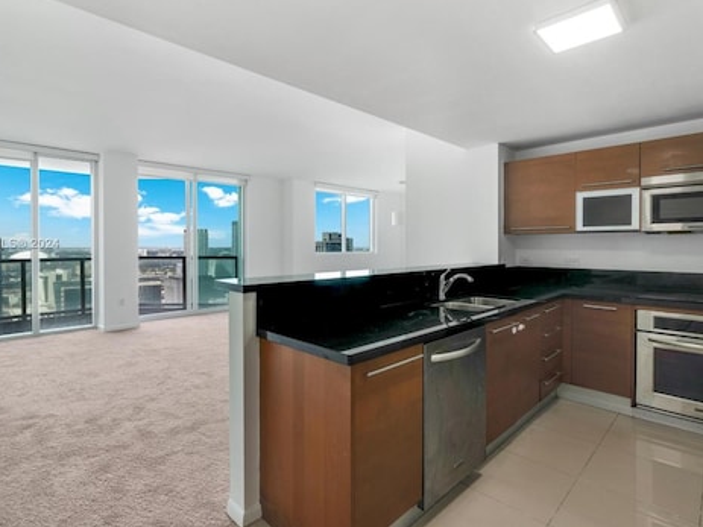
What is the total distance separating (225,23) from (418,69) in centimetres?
113

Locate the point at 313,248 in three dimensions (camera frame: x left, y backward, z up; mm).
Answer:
(838, -8499, 354)

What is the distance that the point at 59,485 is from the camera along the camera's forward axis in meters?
2.11

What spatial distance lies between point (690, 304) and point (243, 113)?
13.3 ft

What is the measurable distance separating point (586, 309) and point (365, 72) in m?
2.51

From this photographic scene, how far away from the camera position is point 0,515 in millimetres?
1875

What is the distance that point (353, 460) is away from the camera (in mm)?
1458

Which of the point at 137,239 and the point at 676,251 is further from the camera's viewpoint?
the point at 137,239

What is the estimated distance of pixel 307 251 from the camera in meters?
8.37

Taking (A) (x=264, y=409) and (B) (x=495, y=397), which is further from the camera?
(B) (x=495, y=397)

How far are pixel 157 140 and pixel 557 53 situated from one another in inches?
183

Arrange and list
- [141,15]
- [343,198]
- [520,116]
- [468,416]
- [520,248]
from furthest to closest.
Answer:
[343,198] > [520,248] > [520,116] > [468,416] > [141,15]

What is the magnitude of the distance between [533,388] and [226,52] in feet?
9.64

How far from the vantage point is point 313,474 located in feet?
5.22

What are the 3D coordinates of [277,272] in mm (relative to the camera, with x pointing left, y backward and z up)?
(1606, -8367, -174)

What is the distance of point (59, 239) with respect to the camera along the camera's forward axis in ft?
18.0

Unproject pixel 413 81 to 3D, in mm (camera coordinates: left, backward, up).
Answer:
(-404, -2472, 1192)

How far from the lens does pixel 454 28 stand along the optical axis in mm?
1842

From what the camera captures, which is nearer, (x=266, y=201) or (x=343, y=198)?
(x=266, y=201)

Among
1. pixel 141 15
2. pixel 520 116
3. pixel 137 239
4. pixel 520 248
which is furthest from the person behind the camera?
pixel 137 239

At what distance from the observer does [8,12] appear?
2.11 meters

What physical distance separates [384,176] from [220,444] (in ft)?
20.2

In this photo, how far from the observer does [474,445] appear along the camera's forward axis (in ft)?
7.04
